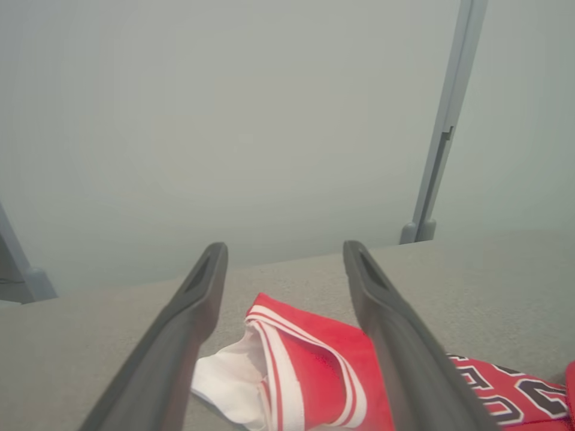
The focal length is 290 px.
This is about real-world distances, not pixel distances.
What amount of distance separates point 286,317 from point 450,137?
0.712 m

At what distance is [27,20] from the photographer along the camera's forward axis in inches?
18.59

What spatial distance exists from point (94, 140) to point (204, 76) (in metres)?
0.247

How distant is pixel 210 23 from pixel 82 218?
0.474m

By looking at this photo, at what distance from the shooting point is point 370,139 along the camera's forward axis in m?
0.712

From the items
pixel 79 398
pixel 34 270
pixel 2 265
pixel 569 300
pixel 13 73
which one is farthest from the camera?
pixel 2 265

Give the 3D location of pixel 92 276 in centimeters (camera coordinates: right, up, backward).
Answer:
(-46.7, -14.6, -69.7)

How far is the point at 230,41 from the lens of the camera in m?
0.558

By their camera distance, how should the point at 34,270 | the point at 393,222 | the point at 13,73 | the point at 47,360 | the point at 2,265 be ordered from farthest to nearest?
the point at 2,265 → the point at 393,222 → the point at 34,270 → the point at 13,73 → the point at 47,360

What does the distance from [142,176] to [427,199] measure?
0.736m

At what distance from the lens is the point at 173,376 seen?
6.3cm

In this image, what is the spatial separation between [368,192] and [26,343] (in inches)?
28.15

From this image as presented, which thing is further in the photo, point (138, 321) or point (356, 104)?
point (356, 104)

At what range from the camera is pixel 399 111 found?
69.8cm

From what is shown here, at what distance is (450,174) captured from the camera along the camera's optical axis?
81.5 centimetres

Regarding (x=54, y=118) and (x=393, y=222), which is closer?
(x=54, y=118)

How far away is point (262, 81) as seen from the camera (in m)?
0.600

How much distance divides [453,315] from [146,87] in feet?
2.038

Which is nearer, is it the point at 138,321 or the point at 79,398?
the point at 79,398

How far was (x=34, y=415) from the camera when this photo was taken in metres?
0.238

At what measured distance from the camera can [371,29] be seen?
0.605 metres

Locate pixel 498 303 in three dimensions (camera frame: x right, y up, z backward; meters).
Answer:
(0.263, -0.110, -0.353)

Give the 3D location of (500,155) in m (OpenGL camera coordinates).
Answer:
(0.608, 0.171, -0.828)
